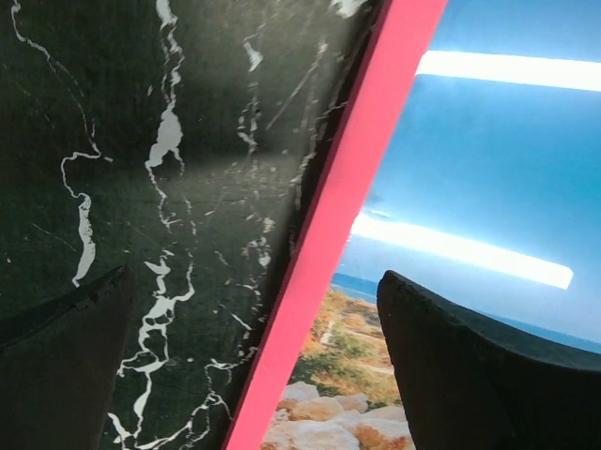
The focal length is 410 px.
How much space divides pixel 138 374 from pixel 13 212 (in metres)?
0.121

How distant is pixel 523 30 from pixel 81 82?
193 millimetres

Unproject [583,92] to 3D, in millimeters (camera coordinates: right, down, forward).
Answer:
(135, -64, 207)

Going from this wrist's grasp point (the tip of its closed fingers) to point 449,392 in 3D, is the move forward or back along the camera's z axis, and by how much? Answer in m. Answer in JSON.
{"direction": "back", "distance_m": 0.051}

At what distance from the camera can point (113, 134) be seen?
0.565ft

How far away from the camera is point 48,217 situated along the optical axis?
0.180m

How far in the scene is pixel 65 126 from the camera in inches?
6.50

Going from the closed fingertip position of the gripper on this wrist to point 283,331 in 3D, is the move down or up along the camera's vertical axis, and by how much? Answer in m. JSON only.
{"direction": "down", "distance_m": 0.041}

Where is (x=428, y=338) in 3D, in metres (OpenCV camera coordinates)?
(0.033, 0.030, 0.108)

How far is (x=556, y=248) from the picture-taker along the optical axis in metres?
0.243

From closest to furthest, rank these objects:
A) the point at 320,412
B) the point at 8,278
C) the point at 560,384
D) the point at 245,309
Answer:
1. the point at 560,384
2. the point at 8,278
3. the point at 245,309
4. the point at 320,412

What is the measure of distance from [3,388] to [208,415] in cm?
22.7

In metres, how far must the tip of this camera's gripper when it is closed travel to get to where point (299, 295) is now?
0.078

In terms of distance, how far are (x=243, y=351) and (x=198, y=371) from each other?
3.1 cm

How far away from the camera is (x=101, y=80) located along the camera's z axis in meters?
0.161

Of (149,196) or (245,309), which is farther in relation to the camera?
(245,309)

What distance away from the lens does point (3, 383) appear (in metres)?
0.069

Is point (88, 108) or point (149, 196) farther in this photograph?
point (149, 196)

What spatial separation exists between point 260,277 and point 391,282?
10.6cm

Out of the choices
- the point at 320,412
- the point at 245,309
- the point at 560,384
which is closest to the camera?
the point at 560,384

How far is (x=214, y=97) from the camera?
0.178 m

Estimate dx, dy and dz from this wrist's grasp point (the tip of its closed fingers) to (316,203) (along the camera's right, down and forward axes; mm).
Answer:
(24, -29, 53)

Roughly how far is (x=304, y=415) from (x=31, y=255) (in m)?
0.191

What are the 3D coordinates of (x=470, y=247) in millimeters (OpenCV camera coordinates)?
(94, 13, 235)

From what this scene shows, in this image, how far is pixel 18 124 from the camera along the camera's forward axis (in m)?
0.159

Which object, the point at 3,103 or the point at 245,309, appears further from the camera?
the point at 245,309

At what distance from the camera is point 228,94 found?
0.179 m
